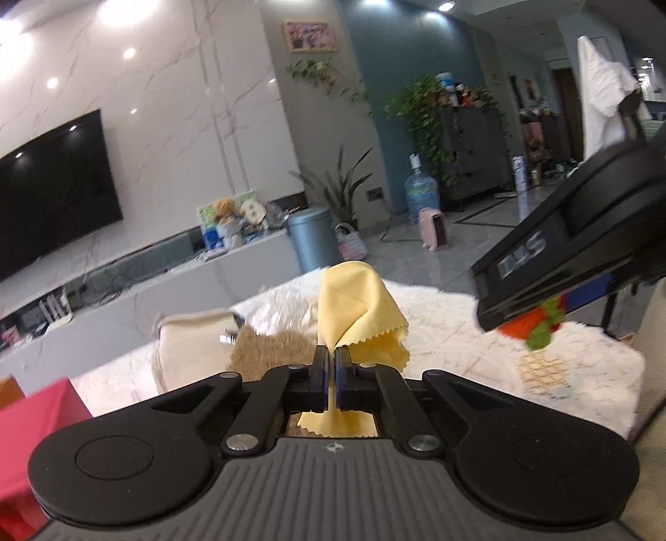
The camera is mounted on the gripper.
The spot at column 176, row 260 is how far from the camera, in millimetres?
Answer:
1638 mm.
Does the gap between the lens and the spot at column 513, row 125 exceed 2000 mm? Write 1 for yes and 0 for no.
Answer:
1
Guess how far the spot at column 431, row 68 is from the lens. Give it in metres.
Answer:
Roughly 2.398 m.
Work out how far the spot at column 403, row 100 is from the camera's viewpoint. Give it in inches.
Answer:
That's 86.1 in.
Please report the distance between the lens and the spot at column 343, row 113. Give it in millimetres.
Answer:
Maybe 2036 mm.
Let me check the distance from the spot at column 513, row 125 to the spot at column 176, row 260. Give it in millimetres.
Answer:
The distance is about 4205 mm.
